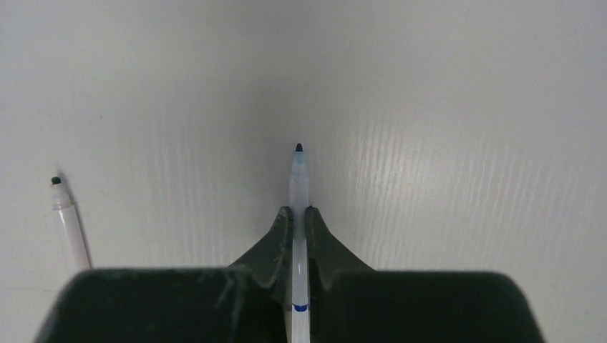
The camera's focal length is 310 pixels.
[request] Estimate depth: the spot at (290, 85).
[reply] Its depth is about 14.3 centimeters.
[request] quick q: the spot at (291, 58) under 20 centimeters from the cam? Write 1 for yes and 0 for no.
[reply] 1
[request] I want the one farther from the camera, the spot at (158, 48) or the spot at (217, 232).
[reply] My answer is the spot at (217, 232).
